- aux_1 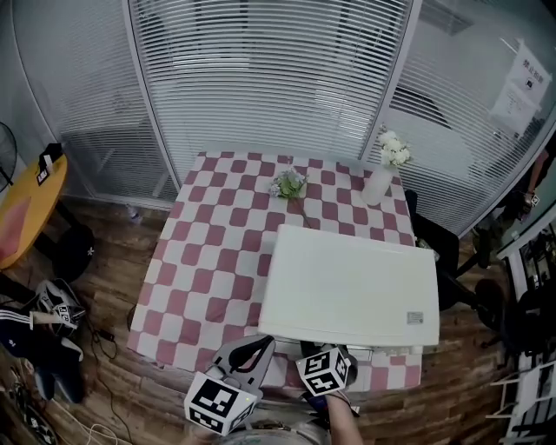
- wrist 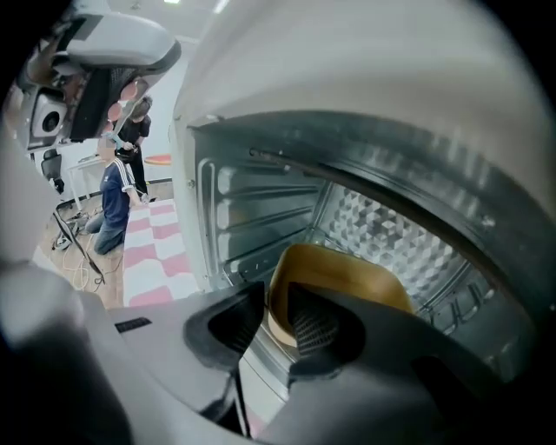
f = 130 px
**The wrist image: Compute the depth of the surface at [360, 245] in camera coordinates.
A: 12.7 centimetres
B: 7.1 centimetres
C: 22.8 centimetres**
C

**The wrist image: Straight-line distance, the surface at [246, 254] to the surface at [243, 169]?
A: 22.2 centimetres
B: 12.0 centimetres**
B

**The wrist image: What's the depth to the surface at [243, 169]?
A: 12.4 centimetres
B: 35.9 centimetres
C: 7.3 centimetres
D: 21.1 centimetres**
A

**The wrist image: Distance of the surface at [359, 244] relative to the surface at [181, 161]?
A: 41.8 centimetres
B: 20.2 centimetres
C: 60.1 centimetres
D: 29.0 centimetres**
D

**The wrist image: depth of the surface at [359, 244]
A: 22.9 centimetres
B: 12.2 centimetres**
A

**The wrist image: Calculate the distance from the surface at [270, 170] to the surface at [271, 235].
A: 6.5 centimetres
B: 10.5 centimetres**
B

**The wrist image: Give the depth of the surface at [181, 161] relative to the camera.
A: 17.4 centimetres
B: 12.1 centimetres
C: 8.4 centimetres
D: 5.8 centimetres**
C

